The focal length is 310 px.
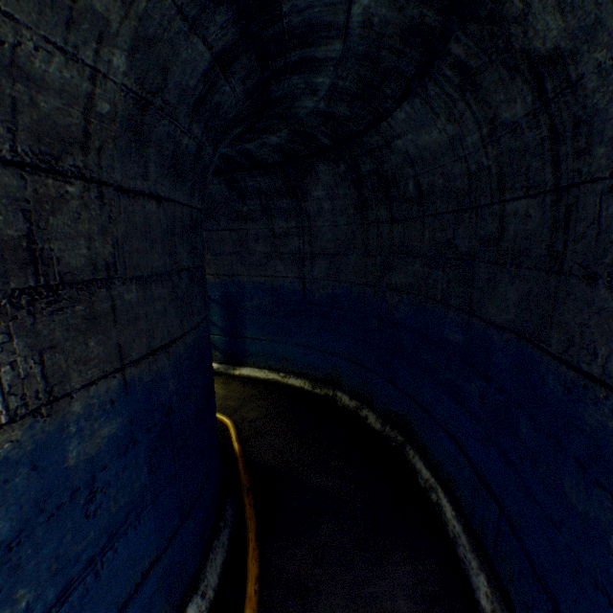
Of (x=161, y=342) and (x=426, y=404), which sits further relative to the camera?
(x=426, y=404)

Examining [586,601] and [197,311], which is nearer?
[586,601]

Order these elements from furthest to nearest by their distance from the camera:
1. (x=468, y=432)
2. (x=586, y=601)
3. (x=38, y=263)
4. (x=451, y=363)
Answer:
(x=451, y=363) > (x=468, y=432) > (x=586, y=601) > (x=38, y=263)

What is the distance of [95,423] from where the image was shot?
108cm

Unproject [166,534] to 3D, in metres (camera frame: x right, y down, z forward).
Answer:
(-0.68, 1.11, 1.49)

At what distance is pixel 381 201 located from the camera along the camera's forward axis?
3.02 metres

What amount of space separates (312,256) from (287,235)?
480mm

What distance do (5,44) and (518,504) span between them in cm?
250

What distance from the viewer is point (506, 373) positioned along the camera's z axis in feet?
5.39

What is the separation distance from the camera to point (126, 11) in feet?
2.99

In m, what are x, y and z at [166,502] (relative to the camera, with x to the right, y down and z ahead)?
(-0.68, 0.95, 1.48)

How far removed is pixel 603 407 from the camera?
3.32 feet

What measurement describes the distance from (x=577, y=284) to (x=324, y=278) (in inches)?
115

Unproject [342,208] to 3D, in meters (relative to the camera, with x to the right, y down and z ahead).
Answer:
(0.41, -1.12, 3.51)

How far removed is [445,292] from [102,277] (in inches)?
85.1

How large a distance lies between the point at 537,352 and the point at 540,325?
0.42 feet

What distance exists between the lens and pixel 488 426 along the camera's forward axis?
182 centimetres

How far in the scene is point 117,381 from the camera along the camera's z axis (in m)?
1.16

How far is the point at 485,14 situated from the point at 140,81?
131 centimetres

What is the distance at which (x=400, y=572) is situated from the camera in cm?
196

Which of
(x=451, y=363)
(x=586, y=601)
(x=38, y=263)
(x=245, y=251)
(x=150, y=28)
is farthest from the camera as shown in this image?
(x=245, y=251)

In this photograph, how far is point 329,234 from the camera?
377 cm
